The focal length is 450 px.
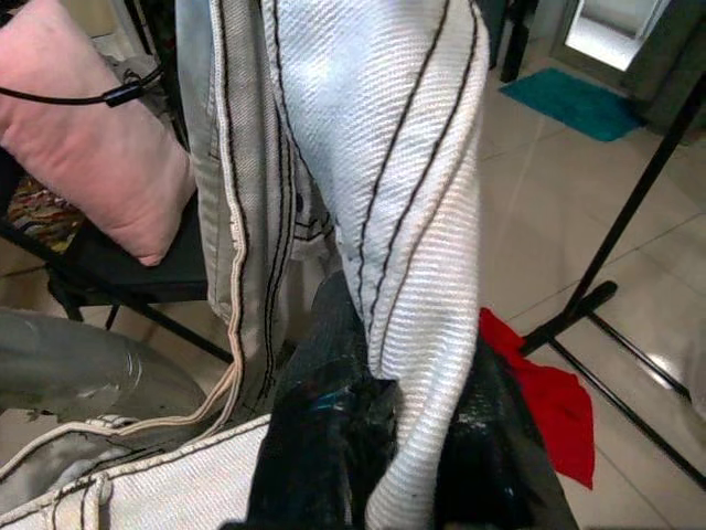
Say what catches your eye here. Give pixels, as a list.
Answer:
- stitched band (409,221)

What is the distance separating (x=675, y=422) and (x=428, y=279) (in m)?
1.067

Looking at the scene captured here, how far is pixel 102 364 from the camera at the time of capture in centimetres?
44.2

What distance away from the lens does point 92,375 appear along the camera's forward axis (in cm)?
43.1

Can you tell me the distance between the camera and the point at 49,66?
572 mm

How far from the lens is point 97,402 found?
1.449 ft

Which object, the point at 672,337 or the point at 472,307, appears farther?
the point at 672,337

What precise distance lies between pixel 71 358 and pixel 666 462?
991mm

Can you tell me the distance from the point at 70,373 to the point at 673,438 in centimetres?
101.4

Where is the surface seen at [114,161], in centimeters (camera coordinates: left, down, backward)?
(37.9, -16.1, -68.1)

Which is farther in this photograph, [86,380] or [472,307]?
[86,380]

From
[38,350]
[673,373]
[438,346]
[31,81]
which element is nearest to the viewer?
[438,346]

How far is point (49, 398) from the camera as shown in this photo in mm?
399

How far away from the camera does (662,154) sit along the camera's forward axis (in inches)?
27.05

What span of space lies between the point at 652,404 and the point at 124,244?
104.8cm

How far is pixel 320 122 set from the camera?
69 mm

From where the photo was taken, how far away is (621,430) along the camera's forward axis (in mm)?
861

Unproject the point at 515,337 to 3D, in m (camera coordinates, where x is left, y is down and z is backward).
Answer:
(-0.342, 0.156, -0.940)
